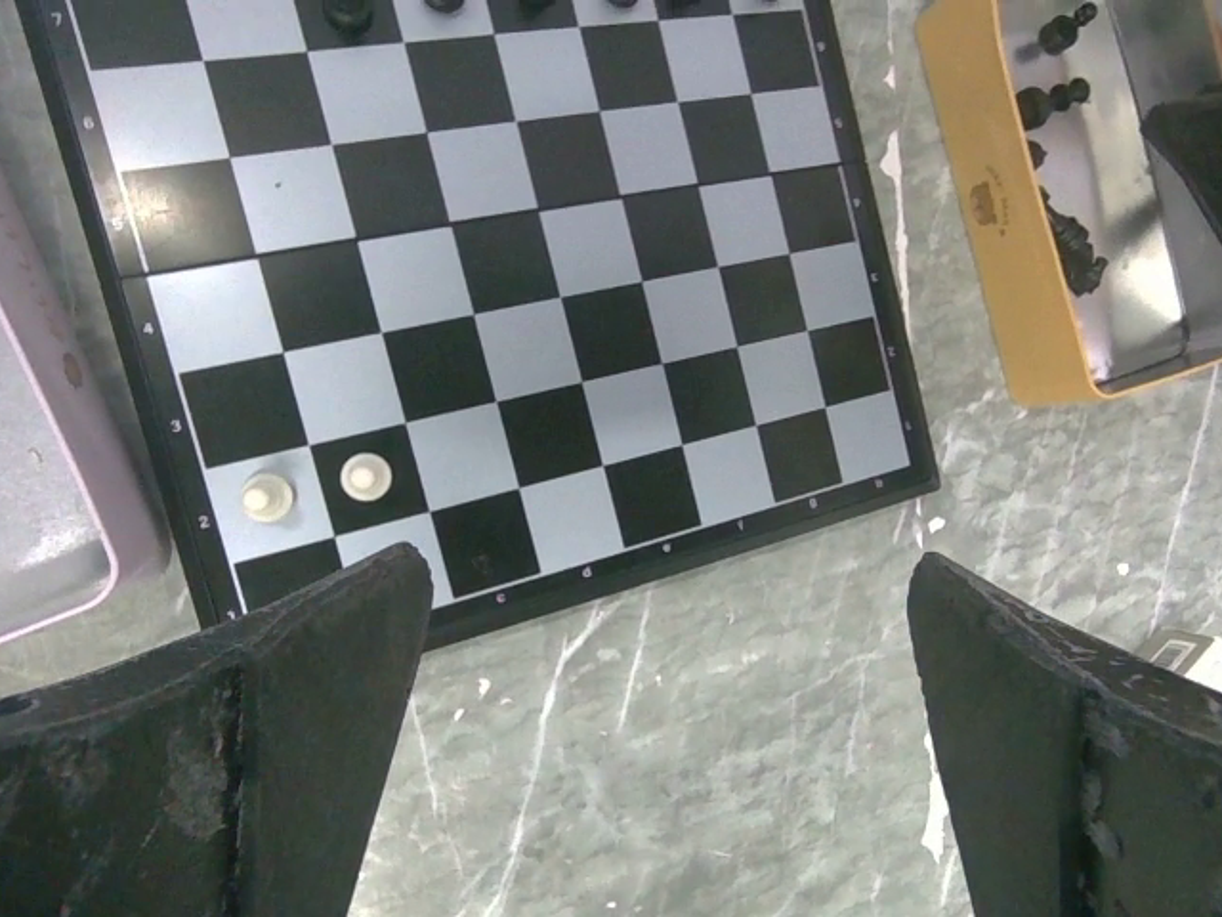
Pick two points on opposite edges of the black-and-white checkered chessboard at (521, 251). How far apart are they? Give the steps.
Physical size ≈ 27.7 cm
Opposite edges: (126, 345), (864, 171)
Size in the image = sqrt((864 - 126)^2 + (345 - 171)^2) = 758 px
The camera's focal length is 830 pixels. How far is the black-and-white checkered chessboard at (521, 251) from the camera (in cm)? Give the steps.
Distance = focal length * physical size / size in the image = 830 * 27.7 / 758 = 30.3 cm
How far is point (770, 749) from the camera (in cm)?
34.5
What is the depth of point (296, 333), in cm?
27.3
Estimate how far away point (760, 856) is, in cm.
34.3
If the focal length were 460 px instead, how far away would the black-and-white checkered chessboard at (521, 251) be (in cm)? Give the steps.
Distance = focal length * physical size / size in the image = 460 * 27.7 / 758 = 16.8 cm
